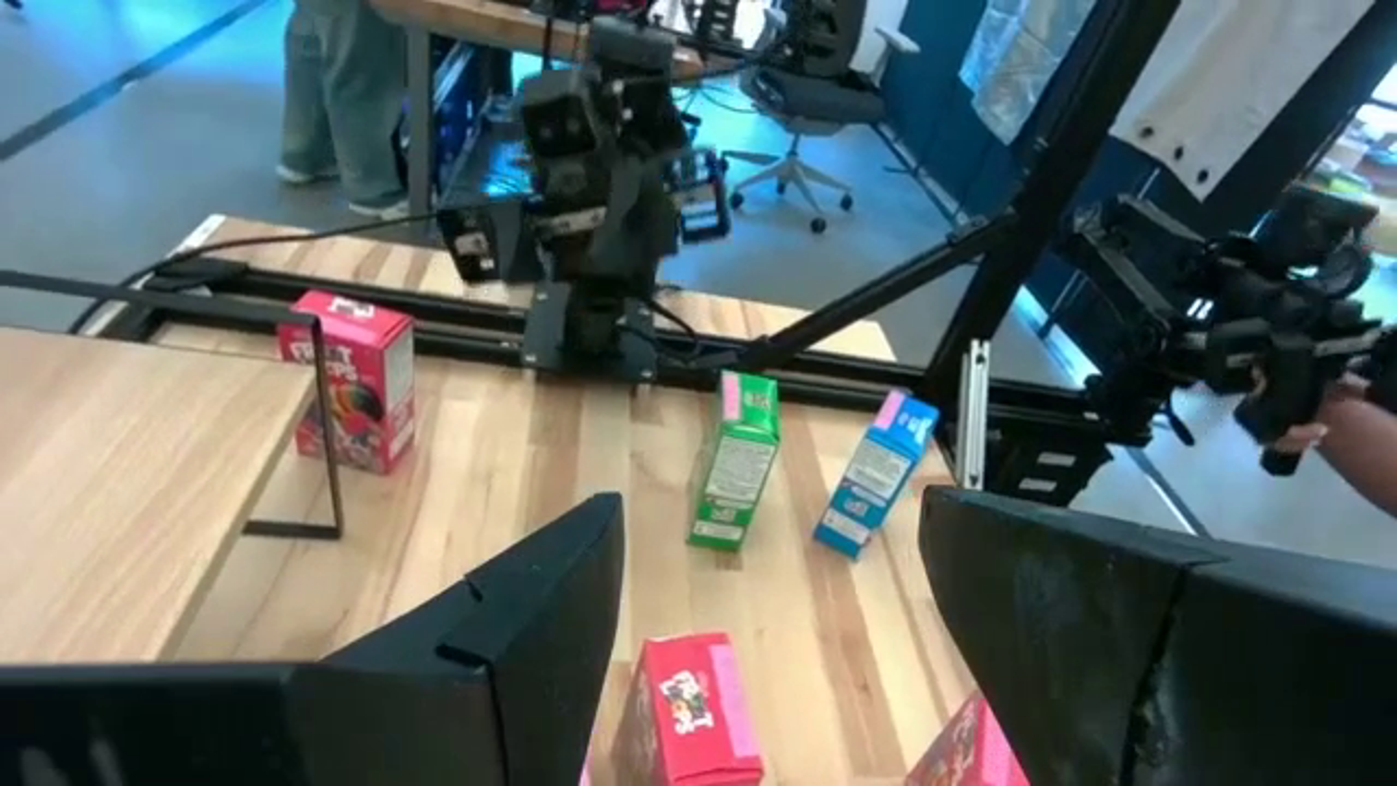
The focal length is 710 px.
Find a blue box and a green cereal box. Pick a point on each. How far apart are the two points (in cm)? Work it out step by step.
Blue box: at (896, 444), depth ~ 52.2 cm
Green cereal box: at (738, 450), depth ~ 49.2 cm
Offset in the image plane ~ 11.7 cm
Depth offset = 52.2 - 49.2 = 3.0 cm
Distance = sqrt(offset in the image plane**2 + depth offset**2) = sqrt(11.7**2 + 3.0**2) = 12.1 cm
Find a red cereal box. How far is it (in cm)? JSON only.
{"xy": [963, 749], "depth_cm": 37.1}
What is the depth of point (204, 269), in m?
0.634
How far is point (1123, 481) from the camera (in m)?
2.635
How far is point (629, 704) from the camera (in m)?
0.372
